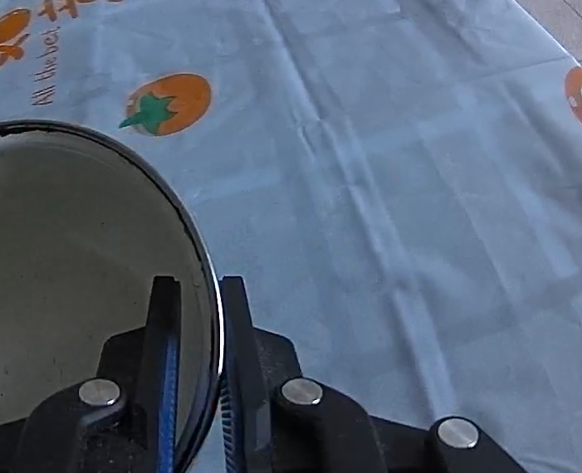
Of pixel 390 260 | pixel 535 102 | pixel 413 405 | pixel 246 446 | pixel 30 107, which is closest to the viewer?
pixel 246 446

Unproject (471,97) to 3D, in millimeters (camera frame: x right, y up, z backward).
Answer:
(103, 73, -265)

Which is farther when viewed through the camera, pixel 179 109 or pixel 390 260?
pixel 179 109

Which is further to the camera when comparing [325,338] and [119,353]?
[325,338]

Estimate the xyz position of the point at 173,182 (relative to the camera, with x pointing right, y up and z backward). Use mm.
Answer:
(-60, 27, -254)

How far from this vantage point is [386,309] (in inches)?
8.13

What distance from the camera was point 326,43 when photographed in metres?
0.303

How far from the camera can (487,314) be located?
0.654 feet

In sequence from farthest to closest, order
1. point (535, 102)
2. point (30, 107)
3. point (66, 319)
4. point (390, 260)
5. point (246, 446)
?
point (30, 107) > point (535, 102) > point (390, 260) > point (66, 319) > point (246, 446)

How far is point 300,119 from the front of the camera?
0.884 ft

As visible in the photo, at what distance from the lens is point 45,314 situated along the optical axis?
5.43 inches

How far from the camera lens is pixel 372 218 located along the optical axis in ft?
0.757

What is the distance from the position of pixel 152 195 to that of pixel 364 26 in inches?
9.70

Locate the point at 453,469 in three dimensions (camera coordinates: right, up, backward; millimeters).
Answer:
(25, -35, -68)

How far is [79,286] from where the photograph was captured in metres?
0.137

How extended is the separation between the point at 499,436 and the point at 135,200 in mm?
155

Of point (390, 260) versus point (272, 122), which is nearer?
point (390, 260)

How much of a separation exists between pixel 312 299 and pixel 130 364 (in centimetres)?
12.9

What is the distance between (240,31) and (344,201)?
0.158 meters

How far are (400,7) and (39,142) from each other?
0.275m

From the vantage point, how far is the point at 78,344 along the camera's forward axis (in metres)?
0.136

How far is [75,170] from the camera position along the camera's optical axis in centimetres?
12.4

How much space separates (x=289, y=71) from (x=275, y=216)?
0.343 feet
